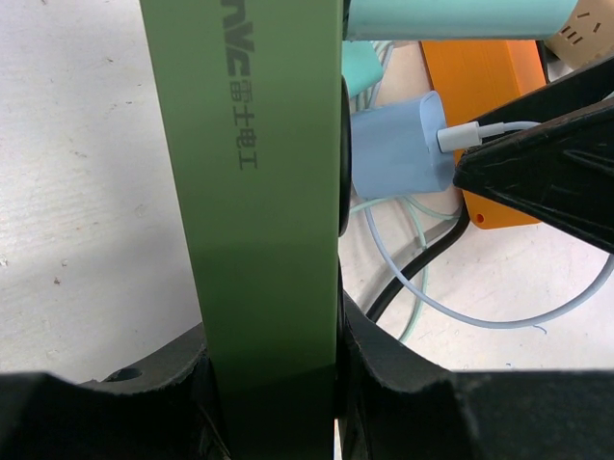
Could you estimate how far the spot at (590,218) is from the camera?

12.6 cm

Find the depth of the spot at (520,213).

22.0 cm

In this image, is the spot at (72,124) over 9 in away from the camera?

no

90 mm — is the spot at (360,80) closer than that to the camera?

no

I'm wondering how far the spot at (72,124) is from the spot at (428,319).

21.1 cm

